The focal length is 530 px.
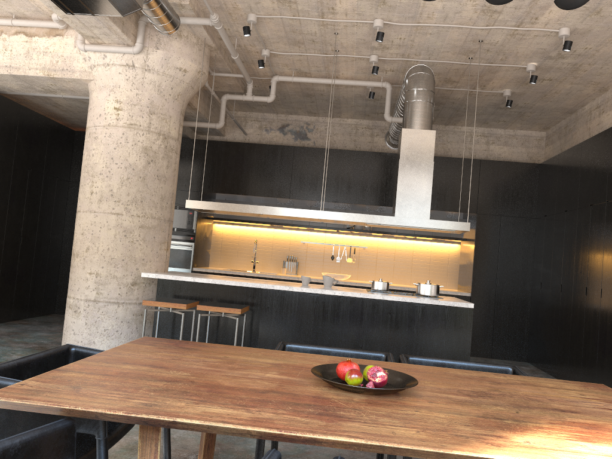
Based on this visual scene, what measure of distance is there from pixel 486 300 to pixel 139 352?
664 cm

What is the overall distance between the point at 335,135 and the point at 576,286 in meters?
4.70

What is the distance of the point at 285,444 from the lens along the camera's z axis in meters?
3.56

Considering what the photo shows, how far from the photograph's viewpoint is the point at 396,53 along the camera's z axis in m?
6.34

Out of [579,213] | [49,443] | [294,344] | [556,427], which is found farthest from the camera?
[579,213]

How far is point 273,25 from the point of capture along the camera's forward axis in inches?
232

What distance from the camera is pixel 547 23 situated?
526 cm

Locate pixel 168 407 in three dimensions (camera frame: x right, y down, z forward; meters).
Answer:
(-0.43, 0.55, 1.65)

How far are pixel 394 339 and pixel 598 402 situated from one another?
10.6 feet

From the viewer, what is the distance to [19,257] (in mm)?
7551

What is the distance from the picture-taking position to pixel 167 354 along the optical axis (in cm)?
247

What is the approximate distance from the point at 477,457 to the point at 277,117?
28.0 ft

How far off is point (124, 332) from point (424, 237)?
16.6 ft

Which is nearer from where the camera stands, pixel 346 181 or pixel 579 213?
pixel 579 213

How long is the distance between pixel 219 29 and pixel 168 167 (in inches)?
63.9

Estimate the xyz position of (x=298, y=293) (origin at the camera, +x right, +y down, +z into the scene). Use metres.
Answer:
(-0.08, 0.67, 5.54)

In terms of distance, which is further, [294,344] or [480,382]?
[294,344]

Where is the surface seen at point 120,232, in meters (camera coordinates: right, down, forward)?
(-2.00, 0.03, 5.72)

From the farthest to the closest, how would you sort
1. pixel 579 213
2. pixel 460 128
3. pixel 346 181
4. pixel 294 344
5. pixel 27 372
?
pixel 460 128, pixel 346 181, pixel 579 213, pixel 294 344, pixel 27 372

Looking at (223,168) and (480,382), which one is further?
(223,168)

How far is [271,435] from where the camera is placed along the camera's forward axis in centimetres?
153

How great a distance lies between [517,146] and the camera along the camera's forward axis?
9167 millimetres

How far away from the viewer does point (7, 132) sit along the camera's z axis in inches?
278
